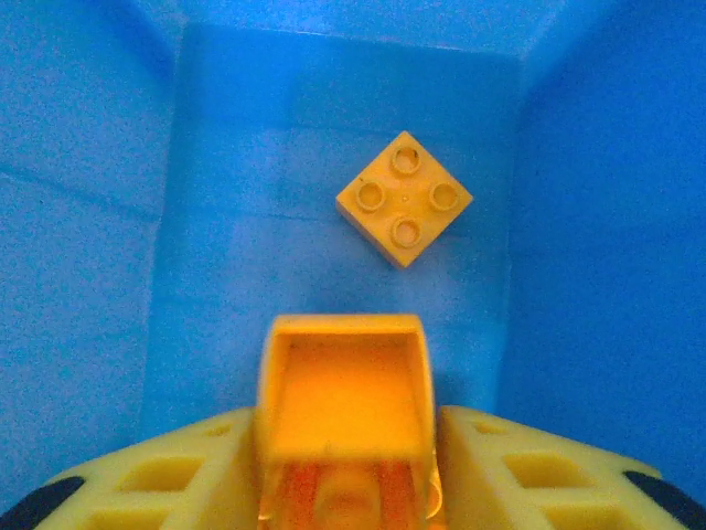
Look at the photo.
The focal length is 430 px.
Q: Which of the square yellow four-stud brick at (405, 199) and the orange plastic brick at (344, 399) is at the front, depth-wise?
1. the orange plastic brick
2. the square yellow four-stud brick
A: 1. the orange plastic brick
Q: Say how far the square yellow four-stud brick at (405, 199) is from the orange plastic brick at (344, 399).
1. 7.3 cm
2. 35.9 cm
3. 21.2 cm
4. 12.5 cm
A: 1. 7.3 cm
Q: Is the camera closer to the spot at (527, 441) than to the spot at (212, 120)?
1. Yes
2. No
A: 1. Yes
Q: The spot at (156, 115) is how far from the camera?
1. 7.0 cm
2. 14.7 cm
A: 2. 14.7 cm
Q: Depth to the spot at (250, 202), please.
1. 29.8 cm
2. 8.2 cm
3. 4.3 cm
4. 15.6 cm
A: 4. 15.6 cm
